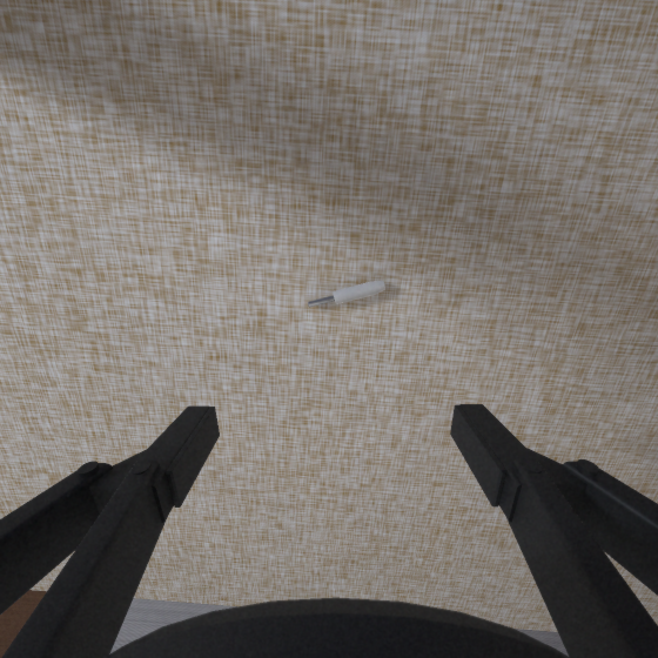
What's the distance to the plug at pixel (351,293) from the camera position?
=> Estimated at 0.181 meters.
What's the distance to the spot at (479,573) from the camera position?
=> Estimated at 0.274 meters.
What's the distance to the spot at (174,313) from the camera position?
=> Estimated at 0.198 meters.
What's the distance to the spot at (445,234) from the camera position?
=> Estimated at 0.176 meters.
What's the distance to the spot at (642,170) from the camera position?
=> Estimated at 0.161 meters.
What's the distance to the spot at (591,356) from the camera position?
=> Estimated at 0.199 meters.
